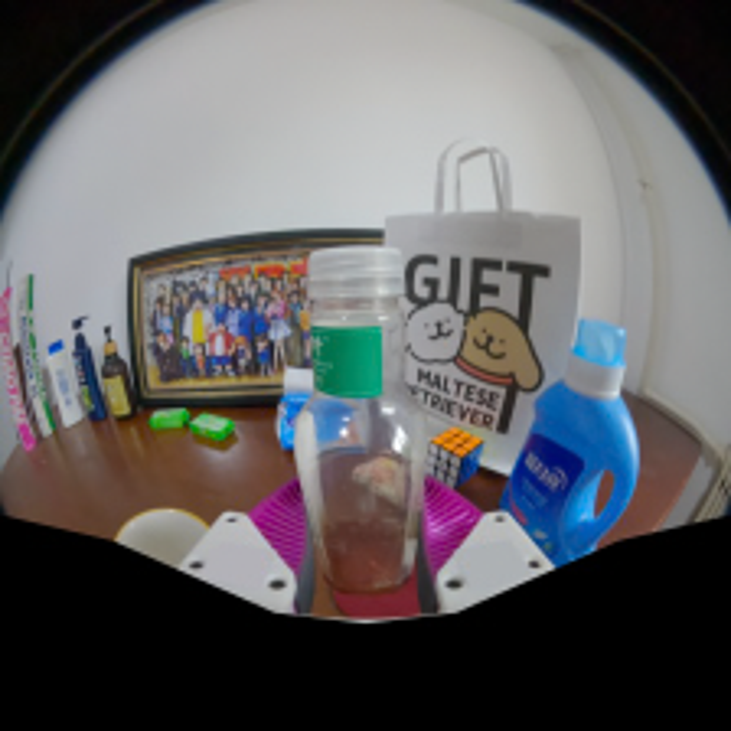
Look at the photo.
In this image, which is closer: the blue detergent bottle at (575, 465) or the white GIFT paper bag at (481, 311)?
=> The blue detergent bottle is closer.
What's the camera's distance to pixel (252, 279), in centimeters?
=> That's 51.3 centimeters.
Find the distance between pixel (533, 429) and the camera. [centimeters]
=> Around 23.7 centimeters.
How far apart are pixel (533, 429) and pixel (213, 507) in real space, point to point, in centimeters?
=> 36.9 centimeters or so.
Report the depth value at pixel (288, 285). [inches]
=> Approximately 20.8 inches.
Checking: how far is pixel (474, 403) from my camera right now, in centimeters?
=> Depth: 35.7 centimeters.
